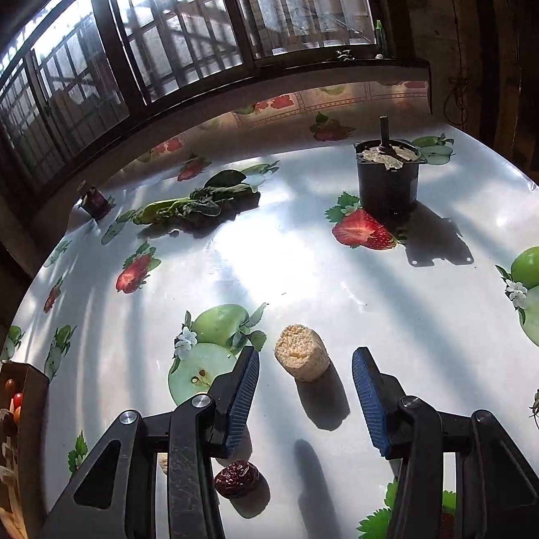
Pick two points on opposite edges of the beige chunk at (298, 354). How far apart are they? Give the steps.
Physical size: about 2.4 cm
Opposite edges: (284, 367), (319, 337)
Apparent size = sqrt((319 - 284)^2 + (367 - 337)^2) = 46 px
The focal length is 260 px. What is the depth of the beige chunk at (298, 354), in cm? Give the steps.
Distance = focal length * physical size / apparent size = 260 * 2.4 / 46 = 13.6 cm
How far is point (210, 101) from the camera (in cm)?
80.1
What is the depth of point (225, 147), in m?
0.414
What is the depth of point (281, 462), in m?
0.118
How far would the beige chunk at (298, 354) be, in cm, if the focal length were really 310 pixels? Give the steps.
Distance = focal length * physical size / apparent size = 310 * 2.4 / 46 = 16.2 cm
